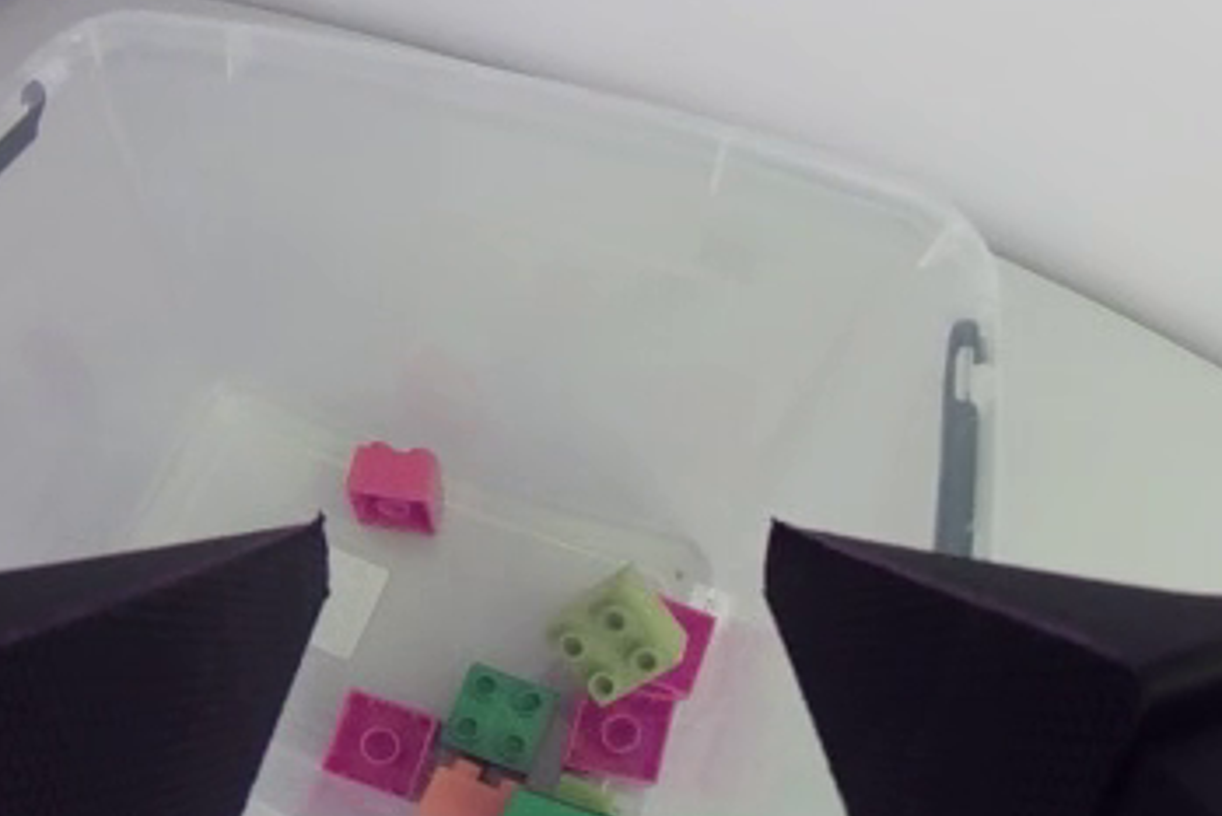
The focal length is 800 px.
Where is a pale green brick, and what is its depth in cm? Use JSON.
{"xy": [625, 635], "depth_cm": 25.2}
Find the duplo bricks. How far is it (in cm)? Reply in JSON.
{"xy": [523, 747], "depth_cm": 23.3}
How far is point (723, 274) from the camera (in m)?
0.211
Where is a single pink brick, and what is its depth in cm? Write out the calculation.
Location: (397, 481)
Opposite edges: (344, 480), (441, 496)
Apparent size = sqrt((441 - 344)^2 + (496 - 480)^2) = 98 px
Physical size ≈ 3.6 cm
Distance from the camera = focal length * physical size / apparent size = 800 * 3.6 / 98 = 29.4 cm
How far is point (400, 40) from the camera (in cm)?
52.5
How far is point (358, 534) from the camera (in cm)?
30.4
